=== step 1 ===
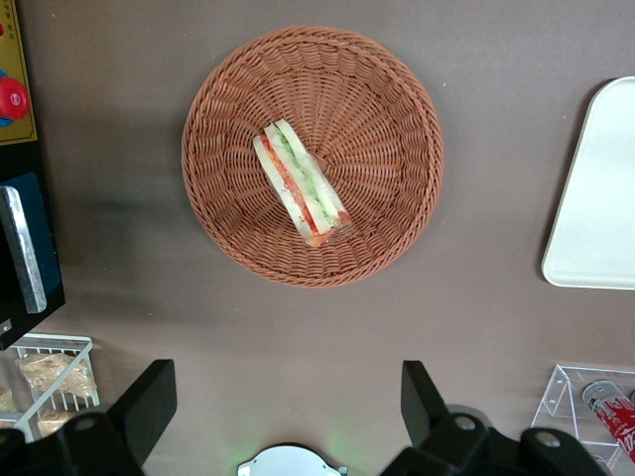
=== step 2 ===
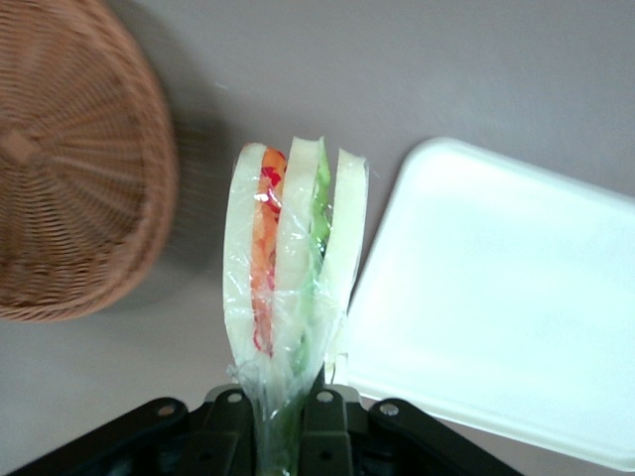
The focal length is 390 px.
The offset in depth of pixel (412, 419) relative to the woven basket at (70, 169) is -8.8 inches.
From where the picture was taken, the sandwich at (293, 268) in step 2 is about 5.0 inches away.
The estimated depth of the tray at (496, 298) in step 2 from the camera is 14.4 inches.
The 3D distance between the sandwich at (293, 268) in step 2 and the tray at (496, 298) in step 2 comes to 11.8 inches.
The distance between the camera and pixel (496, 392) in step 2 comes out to 15.8 inches.
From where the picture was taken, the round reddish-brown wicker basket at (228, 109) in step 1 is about 17.4 inches away.
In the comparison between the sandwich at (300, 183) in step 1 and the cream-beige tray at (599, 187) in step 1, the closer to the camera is the sandwich.
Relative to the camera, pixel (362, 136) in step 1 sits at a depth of 17.9 inches.
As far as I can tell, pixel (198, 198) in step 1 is 17.9 inches from the camera.
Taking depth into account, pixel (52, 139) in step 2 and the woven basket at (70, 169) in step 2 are 1.1 inches apart.
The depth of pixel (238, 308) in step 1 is 22.7 inches.
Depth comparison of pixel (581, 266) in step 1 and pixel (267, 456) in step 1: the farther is pixel (267, 456) in step 1.
